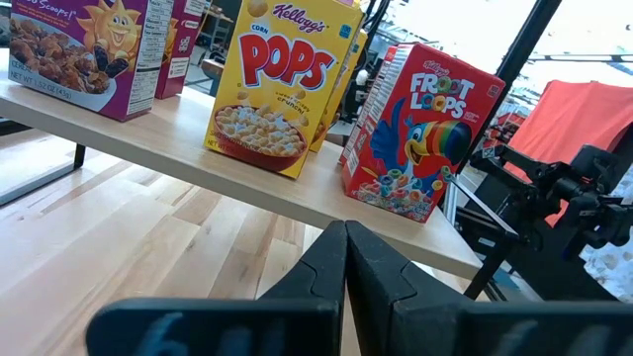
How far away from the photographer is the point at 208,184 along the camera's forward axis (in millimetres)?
209

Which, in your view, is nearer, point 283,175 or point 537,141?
point 283,175

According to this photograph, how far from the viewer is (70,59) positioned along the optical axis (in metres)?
0.202

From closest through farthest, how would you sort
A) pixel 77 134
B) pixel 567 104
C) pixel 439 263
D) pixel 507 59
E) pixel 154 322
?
pixel 154 322 → pixel 77 134 → pixel 439 263 → pixel 507 59 → pixel 567 104

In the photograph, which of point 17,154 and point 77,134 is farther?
point 17,154

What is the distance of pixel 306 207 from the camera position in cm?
21.6

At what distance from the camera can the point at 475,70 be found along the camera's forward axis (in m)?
0.215

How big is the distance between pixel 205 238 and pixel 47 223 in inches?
5.91

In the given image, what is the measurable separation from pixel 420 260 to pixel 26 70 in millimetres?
292

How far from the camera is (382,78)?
0.258 meters

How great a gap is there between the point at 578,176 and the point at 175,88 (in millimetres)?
733

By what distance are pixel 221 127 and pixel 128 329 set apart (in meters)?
0.205

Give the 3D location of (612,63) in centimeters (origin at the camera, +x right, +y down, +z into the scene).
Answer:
(326.9, -130.2, 352.6)

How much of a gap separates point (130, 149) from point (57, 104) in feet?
0.198

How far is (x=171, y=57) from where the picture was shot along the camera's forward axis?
0.941 feet

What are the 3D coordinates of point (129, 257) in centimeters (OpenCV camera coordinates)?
(-18.5, 7.5, 31.0)

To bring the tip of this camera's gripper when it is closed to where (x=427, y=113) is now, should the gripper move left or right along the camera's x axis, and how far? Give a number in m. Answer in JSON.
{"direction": "right", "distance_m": 0.067}

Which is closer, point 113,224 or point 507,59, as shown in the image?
point 113,224

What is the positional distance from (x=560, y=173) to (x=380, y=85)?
22.88 inches

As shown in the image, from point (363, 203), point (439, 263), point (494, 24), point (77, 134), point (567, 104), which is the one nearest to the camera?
point (77, 134)

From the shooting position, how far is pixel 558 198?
650 mm

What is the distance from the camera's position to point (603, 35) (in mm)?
3663

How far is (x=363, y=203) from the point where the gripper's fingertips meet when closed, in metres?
0.151

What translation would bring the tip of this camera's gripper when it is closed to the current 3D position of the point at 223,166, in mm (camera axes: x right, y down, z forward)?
(-76, -29, 110)

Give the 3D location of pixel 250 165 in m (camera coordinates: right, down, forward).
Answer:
(-0.050, -0.011, 0.239)

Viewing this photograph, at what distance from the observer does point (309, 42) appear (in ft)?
0.682

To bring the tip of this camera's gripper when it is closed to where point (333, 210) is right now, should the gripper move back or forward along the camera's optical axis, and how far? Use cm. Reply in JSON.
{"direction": "forward", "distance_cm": 11.7}
